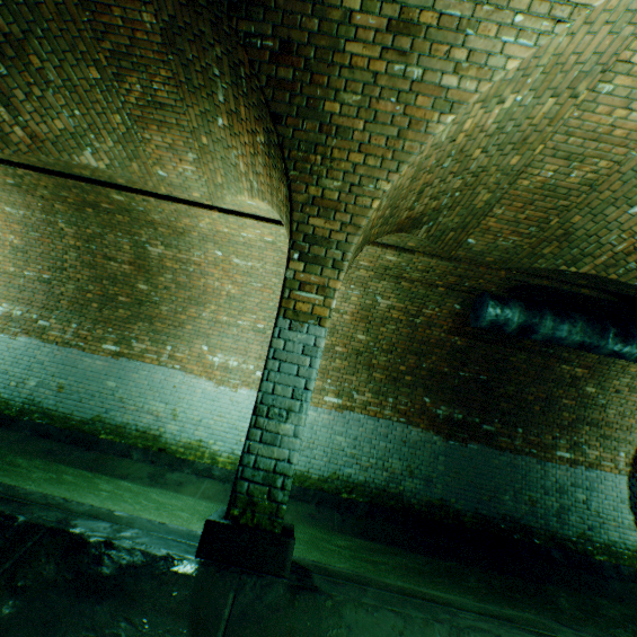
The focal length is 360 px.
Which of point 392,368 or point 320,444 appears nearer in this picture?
point 320,444

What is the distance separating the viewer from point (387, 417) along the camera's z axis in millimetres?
7811

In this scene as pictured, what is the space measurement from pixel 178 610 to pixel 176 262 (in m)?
6.75

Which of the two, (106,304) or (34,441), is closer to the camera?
(34,441)

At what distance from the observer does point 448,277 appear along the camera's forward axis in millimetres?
6572

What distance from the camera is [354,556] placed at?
5.62 meters

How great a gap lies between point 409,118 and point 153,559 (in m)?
3.87

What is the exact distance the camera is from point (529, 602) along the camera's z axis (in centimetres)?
562

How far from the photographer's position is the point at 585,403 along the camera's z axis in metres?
8.03

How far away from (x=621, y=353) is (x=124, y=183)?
28.8ft

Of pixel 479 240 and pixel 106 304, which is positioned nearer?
pixel 479 240

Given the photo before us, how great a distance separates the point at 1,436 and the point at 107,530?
20.5 feet

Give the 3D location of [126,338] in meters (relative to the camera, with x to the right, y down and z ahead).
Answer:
(-4.27, 0.45, 7.89)

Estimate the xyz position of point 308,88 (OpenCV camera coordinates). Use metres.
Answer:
(-0.10, -2.05, 3.18)

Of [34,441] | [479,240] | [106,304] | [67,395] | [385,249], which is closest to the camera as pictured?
[479,240]

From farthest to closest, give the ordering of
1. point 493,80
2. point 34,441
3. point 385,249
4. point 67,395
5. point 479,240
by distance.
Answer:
1. point 67,395
2. point 34,441
3. point 385,249
4. point 479,240
5. point 493,80

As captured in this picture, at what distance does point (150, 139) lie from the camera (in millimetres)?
5015

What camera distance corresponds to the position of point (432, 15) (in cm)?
284

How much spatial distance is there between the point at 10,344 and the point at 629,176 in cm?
1098

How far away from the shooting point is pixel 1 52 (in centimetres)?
372

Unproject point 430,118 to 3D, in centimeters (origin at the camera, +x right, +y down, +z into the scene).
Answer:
(98, -177, 319)

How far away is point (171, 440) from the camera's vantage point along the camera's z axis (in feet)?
24.0

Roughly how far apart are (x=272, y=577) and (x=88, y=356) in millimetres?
7195
